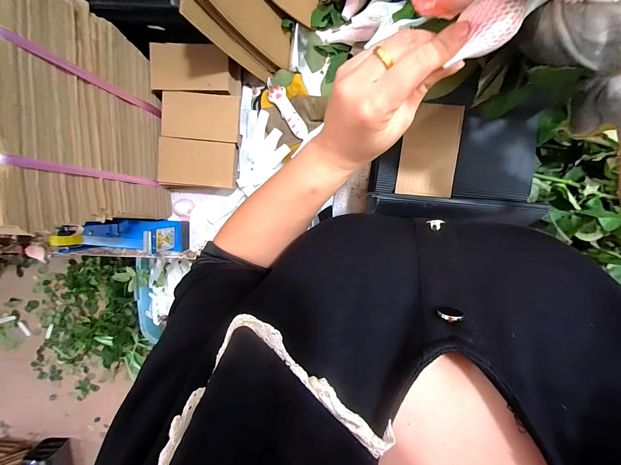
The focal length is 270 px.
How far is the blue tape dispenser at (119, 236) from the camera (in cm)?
49.9
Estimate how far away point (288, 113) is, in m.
0.51
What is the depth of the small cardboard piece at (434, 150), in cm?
39.8
